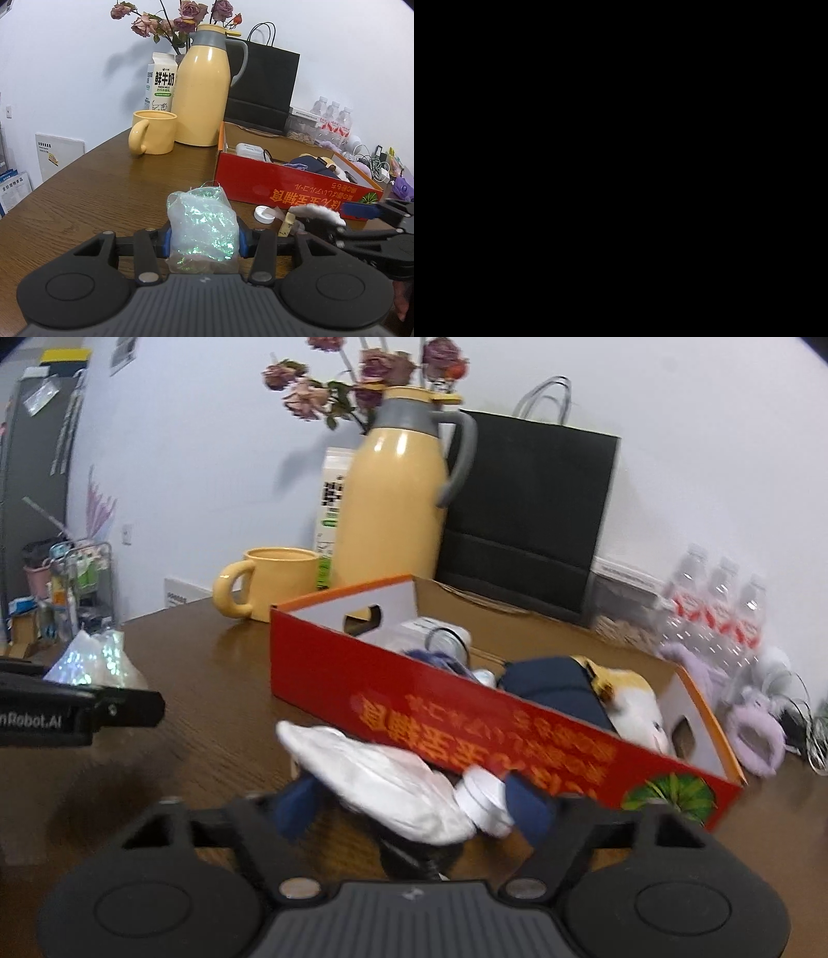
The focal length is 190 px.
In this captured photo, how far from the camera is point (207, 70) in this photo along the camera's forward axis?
396mm

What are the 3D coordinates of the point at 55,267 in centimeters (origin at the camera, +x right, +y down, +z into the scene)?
(-5.7, 3.6, 5.0)

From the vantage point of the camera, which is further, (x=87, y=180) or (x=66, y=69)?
(x=66, y=69)

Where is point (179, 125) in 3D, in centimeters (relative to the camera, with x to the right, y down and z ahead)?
(-6.3, -11.4, 45.0)

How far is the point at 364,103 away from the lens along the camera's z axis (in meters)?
0.579

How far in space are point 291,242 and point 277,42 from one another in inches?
28.07

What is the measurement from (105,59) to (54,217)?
0.724m

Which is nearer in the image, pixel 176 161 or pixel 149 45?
pixel 176 161

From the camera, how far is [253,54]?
0.499 m

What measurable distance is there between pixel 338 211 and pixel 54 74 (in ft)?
3.866

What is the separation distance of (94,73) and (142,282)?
0.873 m

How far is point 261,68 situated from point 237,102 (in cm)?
13.3

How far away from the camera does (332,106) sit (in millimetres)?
598

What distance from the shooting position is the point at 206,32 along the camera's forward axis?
37.3cm

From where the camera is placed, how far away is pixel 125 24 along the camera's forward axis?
0.555 m

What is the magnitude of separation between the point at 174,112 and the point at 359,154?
0.764 meters

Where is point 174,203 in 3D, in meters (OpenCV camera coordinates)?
(-0.020, 0.019, 0.121)

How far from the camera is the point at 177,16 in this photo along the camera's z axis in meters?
0.527

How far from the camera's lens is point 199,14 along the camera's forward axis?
37.9 cm

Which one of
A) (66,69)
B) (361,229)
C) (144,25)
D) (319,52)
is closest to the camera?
(361,229)

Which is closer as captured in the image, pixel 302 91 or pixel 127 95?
pixel 302 91

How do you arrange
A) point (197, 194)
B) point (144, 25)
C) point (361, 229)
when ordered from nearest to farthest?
1. point (197, 194)
2. point (361, 229)
3. point (144, 25)

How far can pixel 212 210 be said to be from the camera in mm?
120
